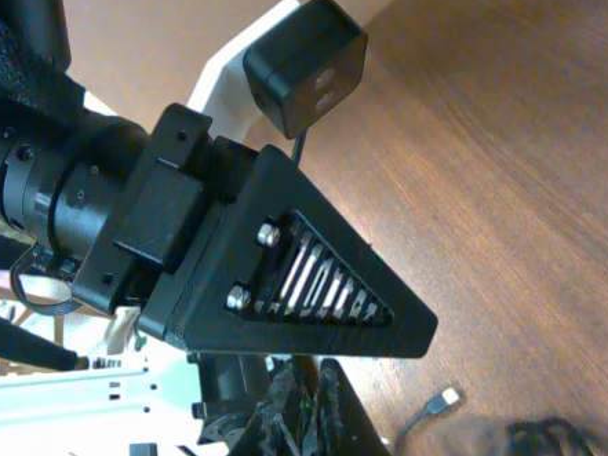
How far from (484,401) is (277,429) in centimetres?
41.3

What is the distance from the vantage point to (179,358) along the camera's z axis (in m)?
0.38

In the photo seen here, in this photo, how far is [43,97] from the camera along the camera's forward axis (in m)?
0.15

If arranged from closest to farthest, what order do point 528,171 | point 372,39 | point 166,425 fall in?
point 166,425 < point 528,171 < point 372,39

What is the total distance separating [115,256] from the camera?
125mm

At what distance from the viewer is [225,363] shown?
1.277 feet

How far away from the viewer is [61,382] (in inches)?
13.60

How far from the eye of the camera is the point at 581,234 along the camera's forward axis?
17.23 inches

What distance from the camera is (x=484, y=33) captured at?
0.64 meters

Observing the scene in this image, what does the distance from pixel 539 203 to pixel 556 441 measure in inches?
9.25

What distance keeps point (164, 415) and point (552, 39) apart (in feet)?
2.04

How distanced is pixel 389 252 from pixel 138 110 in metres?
0.51

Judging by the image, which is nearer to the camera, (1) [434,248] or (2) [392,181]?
(1) [434,248]

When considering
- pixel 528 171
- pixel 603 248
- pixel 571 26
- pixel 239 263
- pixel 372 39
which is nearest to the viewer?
pixel 239 263

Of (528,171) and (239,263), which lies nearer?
(239,263)

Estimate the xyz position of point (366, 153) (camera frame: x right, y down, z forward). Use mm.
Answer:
(92, -109, 655)

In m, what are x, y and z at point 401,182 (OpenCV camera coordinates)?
(0.131, -0.061, 0.592)

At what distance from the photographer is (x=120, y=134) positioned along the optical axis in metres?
0.16

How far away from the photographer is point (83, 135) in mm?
155

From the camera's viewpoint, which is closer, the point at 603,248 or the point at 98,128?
the point at 98,128

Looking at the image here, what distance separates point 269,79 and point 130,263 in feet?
0.27

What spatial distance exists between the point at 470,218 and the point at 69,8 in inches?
24.76

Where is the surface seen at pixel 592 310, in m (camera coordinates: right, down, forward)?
(0.264, 0.076, 0.402)
